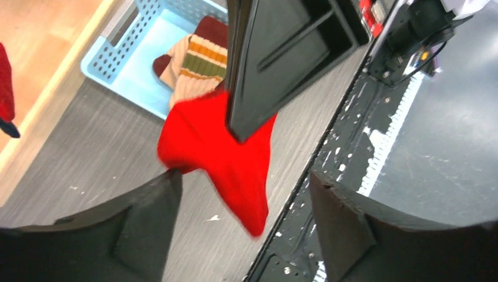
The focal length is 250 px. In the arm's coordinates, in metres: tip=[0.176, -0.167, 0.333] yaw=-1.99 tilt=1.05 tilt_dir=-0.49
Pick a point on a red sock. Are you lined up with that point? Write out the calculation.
Red sock: at (198, 145)
Where the gripper would land if lowered straight down: (244, 172)
Gap right in the picture: about -0.025 m
Gap up in the picture: about 0.011 m
Picture right, in the arm's axes = (cos(yaw), sin(yaw)) = (cos(-1.99), sin(-1.99)) = (-0.407, -0.913)
Picture up, in the arm's axes = (-sin(yaw), cos(yaw)) = (0.913, -0.407)
Move = gap right * picture right + gap up * picture up = -0.025 * (-0.407, -0.913) + 0.011 * (0.913, -0.407) = (0.020, 0.018) m
Goal = tip + move = (0.176, -0.167) + (0.020, 0.018) = (0.196, -0.149) m
Length of the move = sqrt(0.020^2 + 0.018^2) = 0.027 m
Lined up (within 0.02 m)? 0.027 >= 0.02, so no
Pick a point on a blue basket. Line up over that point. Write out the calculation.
Blue basket: at (149, 24)
Where the gripper would land if lowered straight down: (244, 172)
Gap right in the picture: about -0.152 m
Gap up in the picture: about 0.292 m
Picture right, in the arm's axes = (cos(yaw), sin(yaw)) = (cos(-1.99), sin(-1.99)) = (-0.407, -0.913)
Picture up, in the arm's axes = (-sin(yaw), cos(yaw)) = (0.913, -0.407)
Move = gap right * picture right + gap up * picture up = -0.152 * (-0.407, -0.913) + 0.292 * (0.913, -0.407) = (0.328, 0.020) m
Goal = tip + move = (0.176, -0.167) + (0.328, 0.020) = (0.504, -0.147) m
Length of the move = sqrt(0.328^2 + 0.020^2) = 0.329 m
Lined up to begin with (within 0.02 m)? 0.329 >= 0.02, so no
